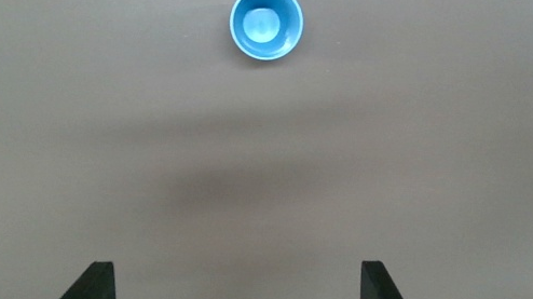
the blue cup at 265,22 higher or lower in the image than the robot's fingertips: Higher.
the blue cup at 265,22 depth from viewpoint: 54.6 cm.
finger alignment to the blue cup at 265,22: Right 1.0 cm / up 14.6 cm.
